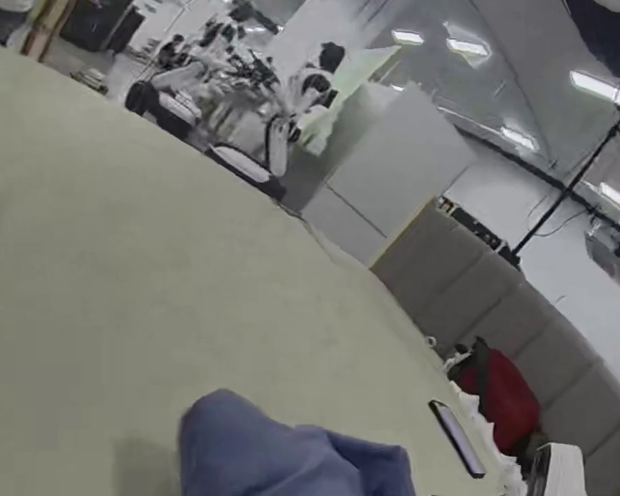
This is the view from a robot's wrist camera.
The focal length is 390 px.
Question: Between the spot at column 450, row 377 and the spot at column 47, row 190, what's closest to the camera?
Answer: The spot at column 47, row 190

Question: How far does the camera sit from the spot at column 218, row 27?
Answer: 10.5 feet

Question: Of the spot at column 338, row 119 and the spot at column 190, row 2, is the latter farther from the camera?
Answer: Yes

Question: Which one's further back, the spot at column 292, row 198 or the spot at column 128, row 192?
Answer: The spot at column 292, row 198

